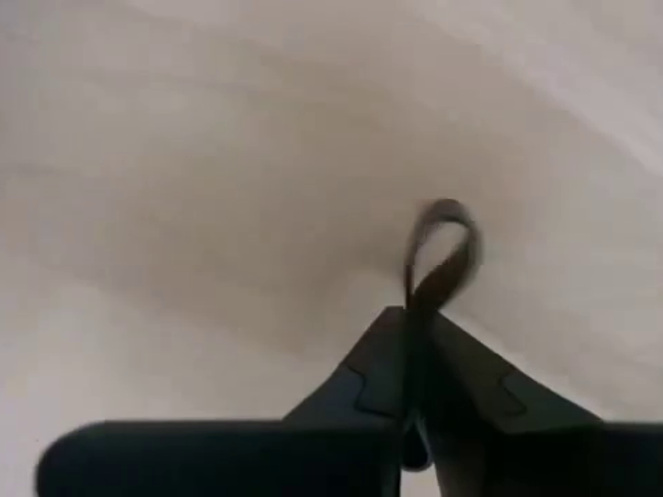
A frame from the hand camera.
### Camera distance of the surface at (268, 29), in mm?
~99 mm

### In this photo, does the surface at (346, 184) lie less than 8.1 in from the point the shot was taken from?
Yes

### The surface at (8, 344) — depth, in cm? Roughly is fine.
~12 cm

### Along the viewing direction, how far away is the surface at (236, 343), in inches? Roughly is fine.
~5 in

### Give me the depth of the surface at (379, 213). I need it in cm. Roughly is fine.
~11 cm

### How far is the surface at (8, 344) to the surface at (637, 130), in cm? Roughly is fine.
~17 cm

